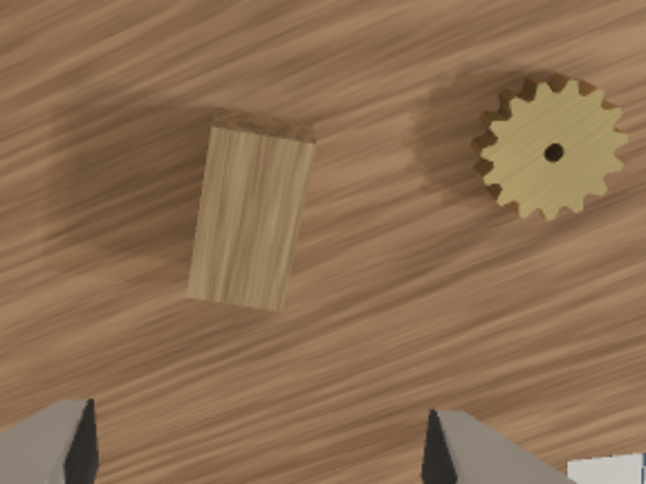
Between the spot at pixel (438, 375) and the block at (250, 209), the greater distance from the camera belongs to the spot at pixel (438, 375).
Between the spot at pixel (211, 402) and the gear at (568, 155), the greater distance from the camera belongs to the spot at pixel (211, 402).
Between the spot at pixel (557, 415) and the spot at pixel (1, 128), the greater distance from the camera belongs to the spot at pixel (557, 415).
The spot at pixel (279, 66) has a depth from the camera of 9.9 inches.
